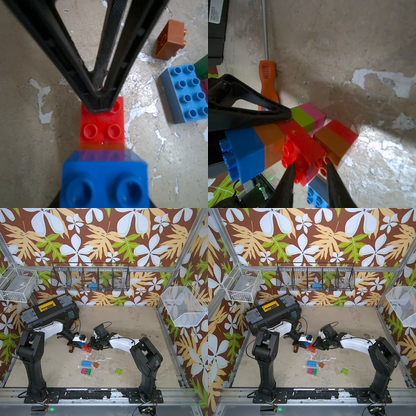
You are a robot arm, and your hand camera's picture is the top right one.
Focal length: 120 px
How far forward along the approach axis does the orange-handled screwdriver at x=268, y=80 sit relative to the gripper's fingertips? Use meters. 0.114 m along the approach axis.
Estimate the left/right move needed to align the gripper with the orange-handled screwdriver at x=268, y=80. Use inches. 2.6 in to the left.
